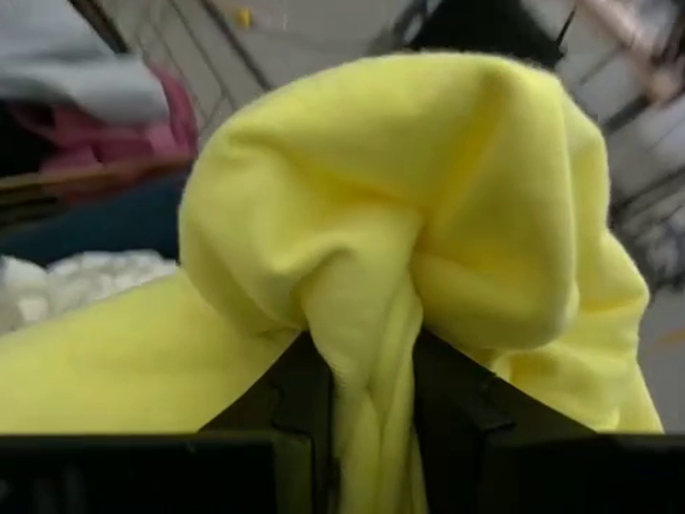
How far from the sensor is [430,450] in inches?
3.01

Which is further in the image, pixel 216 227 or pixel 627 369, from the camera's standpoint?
pixel 627 369

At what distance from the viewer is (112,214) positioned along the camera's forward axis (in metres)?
0.265

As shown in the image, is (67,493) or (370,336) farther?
(370,336)

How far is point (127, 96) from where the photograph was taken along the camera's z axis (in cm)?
31.5

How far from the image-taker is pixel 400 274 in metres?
0.086

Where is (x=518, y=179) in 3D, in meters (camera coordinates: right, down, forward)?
(0.030, -0.013, 0.079)

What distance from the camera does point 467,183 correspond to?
83 millimetres

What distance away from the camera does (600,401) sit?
0.104 m

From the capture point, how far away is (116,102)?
1.026 ft

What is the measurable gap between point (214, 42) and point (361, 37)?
3.376 ft

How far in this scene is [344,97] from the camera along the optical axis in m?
0.081

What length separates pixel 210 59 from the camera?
1805 millimetres

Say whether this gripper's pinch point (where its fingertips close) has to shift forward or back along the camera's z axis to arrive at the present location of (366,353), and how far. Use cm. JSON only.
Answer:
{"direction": "back", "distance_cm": 2.9}

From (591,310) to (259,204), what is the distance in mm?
80

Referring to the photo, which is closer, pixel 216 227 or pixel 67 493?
pixel 67 493

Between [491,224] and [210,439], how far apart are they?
0.065 m

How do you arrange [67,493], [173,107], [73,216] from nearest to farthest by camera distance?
1. [67,493]
2. [73,216]
3. [173,107]

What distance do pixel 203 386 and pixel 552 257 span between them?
0.076m

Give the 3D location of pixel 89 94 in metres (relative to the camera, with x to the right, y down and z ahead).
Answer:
(-0.175, -0.112, 0.304)

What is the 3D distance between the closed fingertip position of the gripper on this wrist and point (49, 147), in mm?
315

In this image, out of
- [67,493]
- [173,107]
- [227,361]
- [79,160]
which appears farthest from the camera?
[173,107]

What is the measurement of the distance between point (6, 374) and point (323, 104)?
99 mm

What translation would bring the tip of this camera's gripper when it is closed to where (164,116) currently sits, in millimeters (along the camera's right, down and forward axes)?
(-137, -124, 226)

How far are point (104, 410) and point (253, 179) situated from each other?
0.065 meters

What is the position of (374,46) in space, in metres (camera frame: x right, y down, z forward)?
(0.167, -1.119, 2.443)

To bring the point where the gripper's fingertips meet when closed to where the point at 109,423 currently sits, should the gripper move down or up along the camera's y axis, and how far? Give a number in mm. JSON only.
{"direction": "down", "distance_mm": 19}
